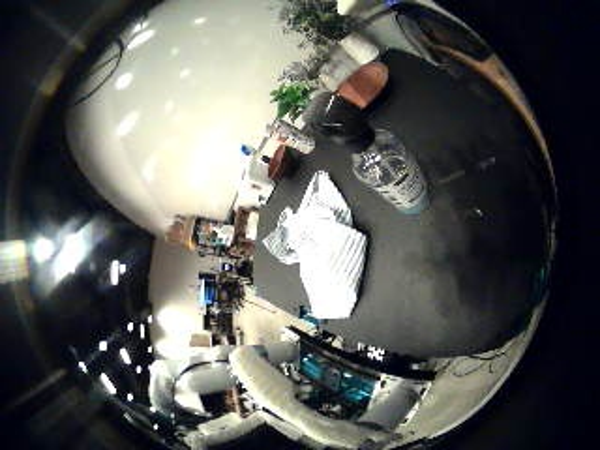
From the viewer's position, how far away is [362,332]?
0.709 feet

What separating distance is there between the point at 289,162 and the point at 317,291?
0.52m

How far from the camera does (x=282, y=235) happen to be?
1.558 ft

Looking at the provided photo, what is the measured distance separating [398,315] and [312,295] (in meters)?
0.21

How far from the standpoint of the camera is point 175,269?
4.12 m

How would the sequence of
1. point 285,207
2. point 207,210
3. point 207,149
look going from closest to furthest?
1. point 285,207
2. point 207,149
3. point 207,210

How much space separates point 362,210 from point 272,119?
2.457 ft

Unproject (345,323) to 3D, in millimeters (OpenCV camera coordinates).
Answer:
(102, 217, 255)

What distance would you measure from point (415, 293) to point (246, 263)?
3660mm

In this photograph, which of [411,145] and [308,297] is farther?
[308,297]

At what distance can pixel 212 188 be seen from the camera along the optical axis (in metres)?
1.37

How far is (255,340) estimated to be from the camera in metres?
2.49

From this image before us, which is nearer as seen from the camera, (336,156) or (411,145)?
(411,145)

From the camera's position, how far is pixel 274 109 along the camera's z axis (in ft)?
2.08

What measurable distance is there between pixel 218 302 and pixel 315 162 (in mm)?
5220

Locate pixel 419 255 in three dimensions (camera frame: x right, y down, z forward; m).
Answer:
(0.191, 0.053, 0.178)

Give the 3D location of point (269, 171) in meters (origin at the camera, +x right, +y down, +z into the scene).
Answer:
(-0.150, -0.261, 0.696)

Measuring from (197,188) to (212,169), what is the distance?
46.1 cm

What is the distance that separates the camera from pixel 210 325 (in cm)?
384.7

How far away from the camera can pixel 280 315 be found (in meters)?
1.92

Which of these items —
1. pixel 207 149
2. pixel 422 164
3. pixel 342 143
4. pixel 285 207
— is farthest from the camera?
pixel 207 149

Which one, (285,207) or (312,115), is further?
(285,207)

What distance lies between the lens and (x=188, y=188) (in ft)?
4.41
